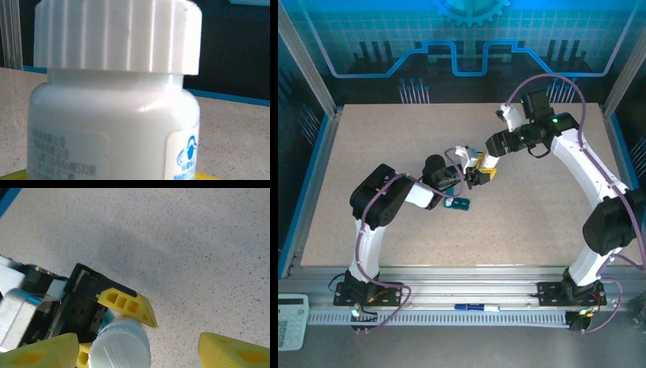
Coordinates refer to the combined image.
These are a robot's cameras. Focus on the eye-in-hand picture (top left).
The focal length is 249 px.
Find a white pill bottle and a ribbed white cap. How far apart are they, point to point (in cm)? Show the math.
White pill bottle: pixel (114, 147), depth ≈ 5.1 cm
Ribbed white cap: pixel (117, 32), depth ≈ 5.1 cm
Offset in the image plane ≈ 2.3 cm
Depth offset = 5.1 - 5.1 = 0.0 cm
Total distance = √(offset in the image plane² + depth offset²) = √(2.3² + 0.0²) = 2.3 cm
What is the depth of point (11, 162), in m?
0.32
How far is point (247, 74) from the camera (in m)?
0.57
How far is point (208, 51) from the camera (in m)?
0.58
